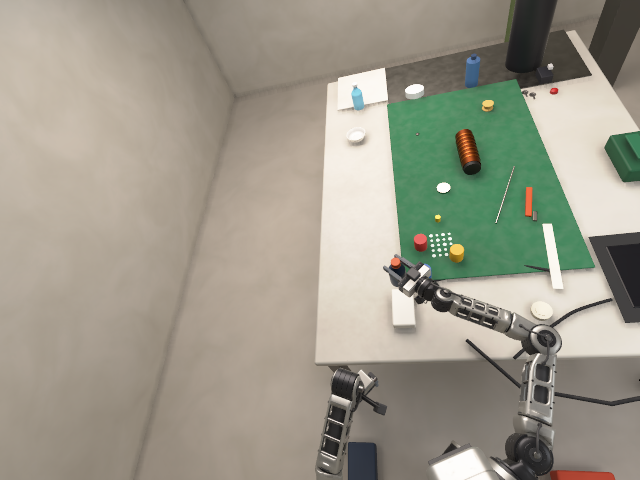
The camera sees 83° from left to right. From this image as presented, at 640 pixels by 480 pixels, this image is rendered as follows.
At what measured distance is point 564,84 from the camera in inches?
76.31

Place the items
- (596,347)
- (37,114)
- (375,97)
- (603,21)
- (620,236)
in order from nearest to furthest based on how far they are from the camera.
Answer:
(596,347) < (620,236) < (37,114) < (375,97) < (603,21)

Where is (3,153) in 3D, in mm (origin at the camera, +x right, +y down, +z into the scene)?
(-1435, -392, 1643)

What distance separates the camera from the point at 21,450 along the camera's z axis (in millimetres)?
1582

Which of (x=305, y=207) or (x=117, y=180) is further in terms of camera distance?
(x=305, y=207)

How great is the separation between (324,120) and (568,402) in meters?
2.827

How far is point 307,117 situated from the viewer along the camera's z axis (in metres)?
3.558

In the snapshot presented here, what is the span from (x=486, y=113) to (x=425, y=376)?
148.1cm

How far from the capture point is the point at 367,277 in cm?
163.0

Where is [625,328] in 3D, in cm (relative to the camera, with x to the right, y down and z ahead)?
(106.6, 30.9, 126.5)

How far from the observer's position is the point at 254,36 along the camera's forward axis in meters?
3.504

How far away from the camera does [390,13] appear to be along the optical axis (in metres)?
3.282

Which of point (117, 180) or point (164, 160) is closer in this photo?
point (117, 180)

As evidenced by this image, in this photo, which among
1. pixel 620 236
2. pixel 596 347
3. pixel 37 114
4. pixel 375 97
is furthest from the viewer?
pixel 375 97

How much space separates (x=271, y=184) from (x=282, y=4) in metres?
1.631

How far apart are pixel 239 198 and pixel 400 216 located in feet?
6.035

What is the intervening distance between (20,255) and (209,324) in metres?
1.212

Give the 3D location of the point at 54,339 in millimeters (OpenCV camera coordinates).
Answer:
(-1303, 488, 1779)

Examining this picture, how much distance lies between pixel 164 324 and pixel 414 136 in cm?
207.3

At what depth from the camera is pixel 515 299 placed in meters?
1.413

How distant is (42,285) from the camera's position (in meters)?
1.750

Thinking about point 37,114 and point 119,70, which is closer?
point 37,114

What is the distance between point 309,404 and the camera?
211.5cm
